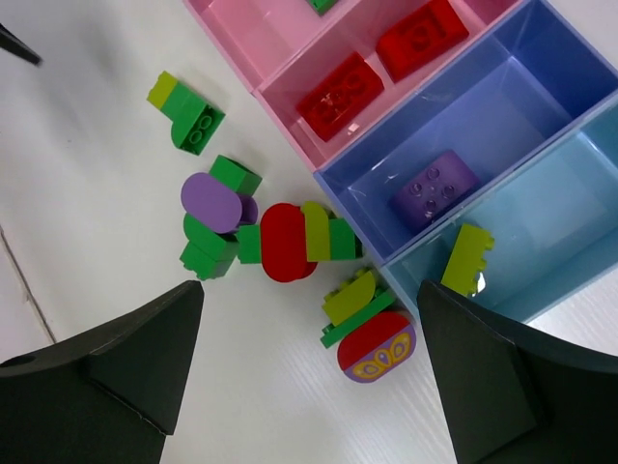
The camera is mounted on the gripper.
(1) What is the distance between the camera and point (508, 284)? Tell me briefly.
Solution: It's roughly 27.7 centimeters from the lens.
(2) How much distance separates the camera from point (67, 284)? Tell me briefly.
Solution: Roughly 40.3 centimeters.
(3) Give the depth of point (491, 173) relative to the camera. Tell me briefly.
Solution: Somewhere near 28.2 centimeters.
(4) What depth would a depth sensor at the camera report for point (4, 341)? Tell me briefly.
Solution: 42.2 centimeters, roughly.
